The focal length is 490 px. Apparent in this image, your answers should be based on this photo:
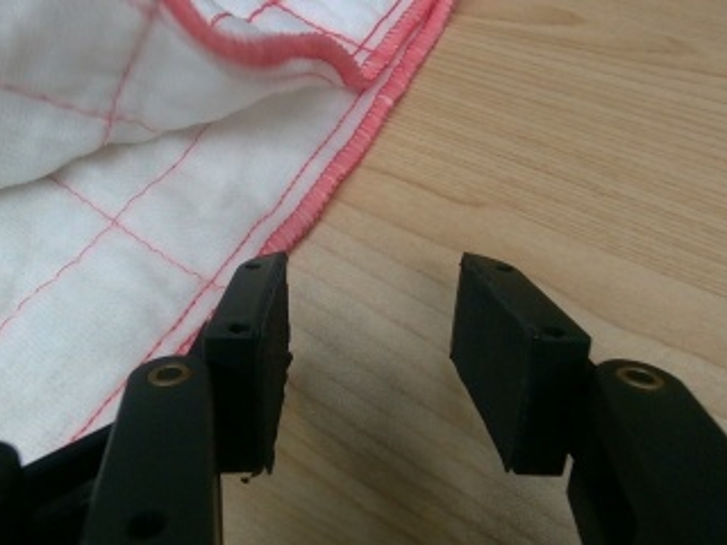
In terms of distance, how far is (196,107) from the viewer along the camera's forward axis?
0.142 metres

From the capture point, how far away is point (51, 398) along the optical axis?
10.9cm

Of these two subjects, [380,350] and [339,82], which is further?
[339,82]

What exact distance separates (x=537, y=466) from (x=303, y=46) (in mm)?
121

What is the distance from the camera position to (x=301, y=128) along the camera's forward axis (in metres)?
0.153

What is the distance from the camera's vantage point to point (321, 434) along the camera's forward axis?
10.8 centimetres

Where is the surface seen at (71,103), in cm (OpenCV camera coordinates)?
(-8.1, -4.7, 13.0)

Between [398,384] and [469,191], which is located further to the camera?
[469,191]

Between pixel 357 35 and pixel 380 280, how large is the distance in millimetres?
93

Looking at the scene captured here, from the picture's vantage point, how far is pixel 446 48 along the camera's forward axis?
6.81 inches

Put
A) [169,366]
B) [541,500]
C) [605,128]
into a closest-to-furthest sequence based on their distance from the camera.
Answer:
1. [169,366]
2. [541,500]
3. [605,128]

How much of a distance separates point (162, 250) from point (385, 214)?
62 millimetres

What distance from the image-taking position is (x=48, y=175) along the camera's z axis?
0.141m

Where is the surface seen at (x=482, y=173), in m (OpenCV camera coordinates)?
(0.034, -0.029, 0.146)

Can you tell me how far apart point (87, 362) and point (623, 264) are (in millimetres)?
136

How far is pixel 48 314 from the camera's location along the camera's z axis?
4.70 inches

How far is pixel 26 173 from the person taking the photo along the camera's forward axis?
136 mm
